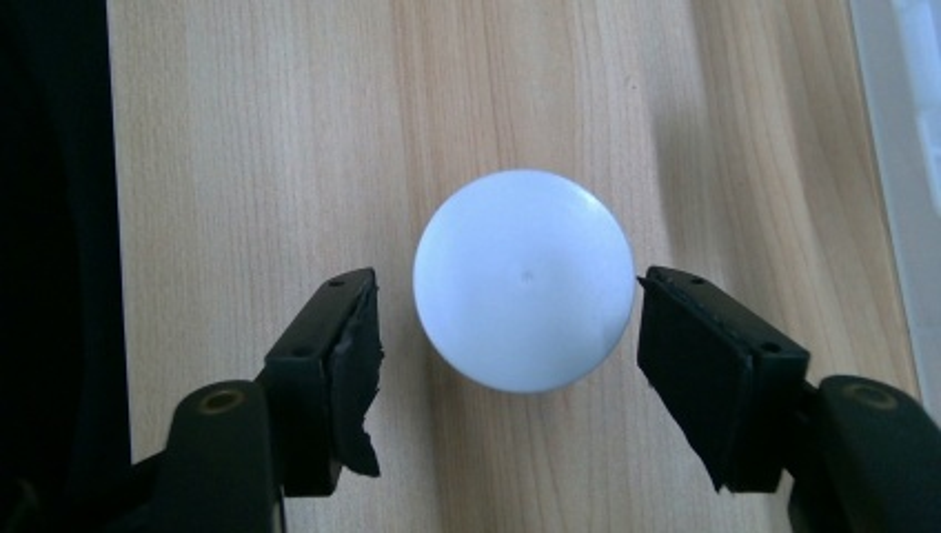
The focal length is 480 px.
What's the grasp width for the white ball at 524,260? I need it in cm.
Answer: Roughly 4.0 cm
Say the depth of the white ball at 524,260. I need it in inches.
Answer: Roughly 3.4 in
